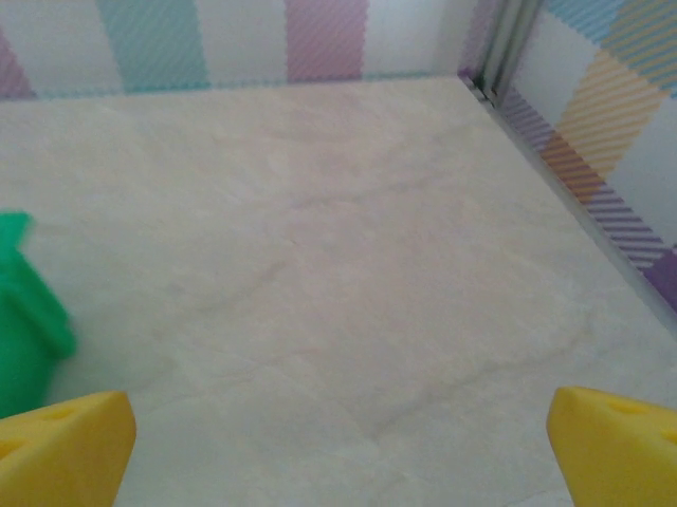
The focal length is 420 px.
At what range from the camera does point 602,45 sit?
380 millimetres

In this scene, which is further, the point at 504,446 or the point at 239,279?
the point at 239,279

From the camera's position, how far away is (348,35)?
45.2 cm

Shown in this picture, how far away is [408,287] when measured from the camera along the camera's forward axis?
0.280 metres

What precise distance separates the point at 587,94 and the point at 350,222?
0.283 meters

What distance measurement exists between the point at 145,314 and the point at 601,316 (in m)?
0.295

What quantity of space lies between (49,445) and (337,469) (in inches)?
6.44

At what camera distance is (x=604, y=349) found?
25.9 centimetres

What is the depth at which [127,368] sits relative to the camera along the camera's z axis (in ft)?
0.760

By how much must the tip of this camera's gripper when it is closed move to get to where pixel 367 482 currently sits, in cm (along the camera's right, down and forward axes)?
(1.5, 7.6, 10.9)

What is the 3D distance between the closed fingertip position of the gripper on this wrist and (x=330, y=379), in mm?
146

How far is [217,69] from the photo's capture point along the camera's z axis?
0.446m

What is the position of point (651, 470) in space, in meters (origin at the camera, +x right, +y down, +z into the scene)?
(0.050, 0.034, 0.065)

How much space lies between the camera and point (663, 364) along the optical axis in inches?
10.00

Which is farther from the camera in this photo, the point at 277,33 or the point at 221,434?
the point at 277,33

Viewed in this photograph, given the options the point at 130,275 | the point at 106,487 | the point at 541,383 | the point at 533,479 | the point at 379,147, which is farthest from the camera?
the point at 379,147

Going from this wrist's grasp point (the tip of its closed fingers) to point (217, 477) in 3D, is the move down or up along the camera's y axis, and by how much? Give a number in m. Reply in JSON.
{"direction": "down", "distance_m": 0.073}

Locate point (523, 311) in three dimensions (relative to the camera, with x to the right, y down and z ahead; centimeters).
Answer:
(12.5, 3.7, 27.4)

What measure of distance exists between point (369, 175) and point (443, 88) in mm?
187

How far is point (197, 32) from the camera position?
41.6 cm

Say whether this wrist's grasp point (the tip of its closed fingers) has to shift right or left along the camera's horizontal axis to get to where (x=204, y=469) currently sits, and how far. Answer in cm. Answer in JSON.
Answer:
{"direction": "left", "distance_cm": 6.4}

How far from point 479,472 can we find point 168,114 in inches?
15.26

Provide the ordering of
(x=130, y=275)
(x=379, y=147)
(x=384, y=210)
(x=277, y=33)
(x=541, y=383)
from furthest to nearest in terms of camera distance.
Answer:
1. (x=277, y=33)
2. (x=379, y=147)
3. (x=384, y=210)
4. (x=130, y=275)
5. (x=541, y=383)

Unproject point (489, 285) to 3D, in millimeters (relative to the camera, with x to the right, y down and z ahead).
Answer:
(107, 21, 286)

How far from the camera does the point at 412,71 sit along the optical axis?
499 mm

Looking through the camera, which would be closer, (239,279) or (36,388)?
(36,388)

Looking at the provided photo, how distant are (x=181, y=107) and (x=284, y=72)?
0.412ft
